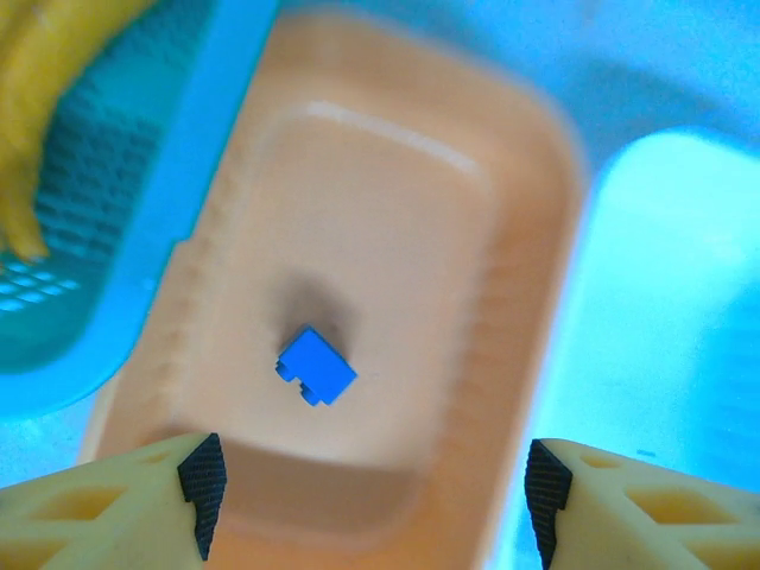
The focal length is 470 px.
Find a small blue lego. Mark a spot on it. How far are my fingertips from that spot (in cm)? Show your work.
Where the fingertips would meet: pixel (376, 459), depth ≈ 9.4 cm
Small blue lego: pixel (310, 361), depth ≈ 20.8 cm
Forward = object depth − fingertip depth = 20.8 − 9.4 = 11.4 cm
Right of the fingertips ≈ -2.8 cm
Down from the fingertips ≈ -0.2 cm
Total distance = √(forward² + right² + down²) = √(11.4² + (-2.8)² + (-0.2)²) = 11.7 cm
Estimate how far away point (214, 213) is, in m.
0.221
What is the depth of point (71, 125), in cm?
21.6
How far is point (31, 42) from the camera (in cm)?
18.1
